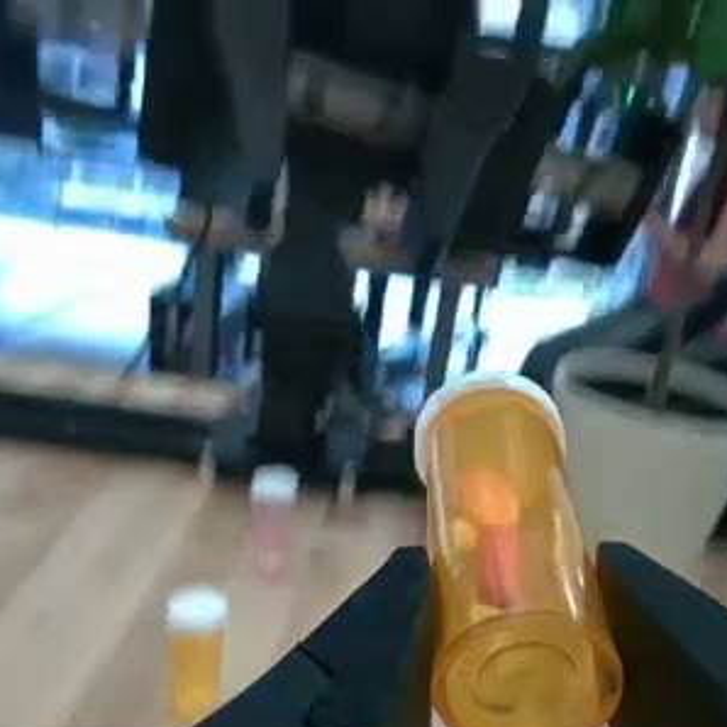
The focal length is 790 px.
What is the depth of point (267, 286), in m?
0.562
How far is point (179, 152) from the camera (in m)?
0.202
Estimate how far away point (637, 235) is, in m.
0.240
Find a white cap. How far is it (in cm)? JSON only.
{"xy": [196, 606], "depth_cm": 35.1}
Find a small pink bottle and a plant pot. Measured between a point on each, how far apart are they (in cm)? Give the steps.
Small pink bottle: at (272, 489), depth ≈ 47.4 cm
Plant pot: at (657, 462), depth ≈ 46.1 cm
Difference in the image plane ≈ 22.8 cm
Depth difference = 47.4 - 46.1 = 1.3 cm
Straight-line distance = √(difference in the image plane² + depth difference²) = √(22.8² + 1.3²) = 22.8 cm
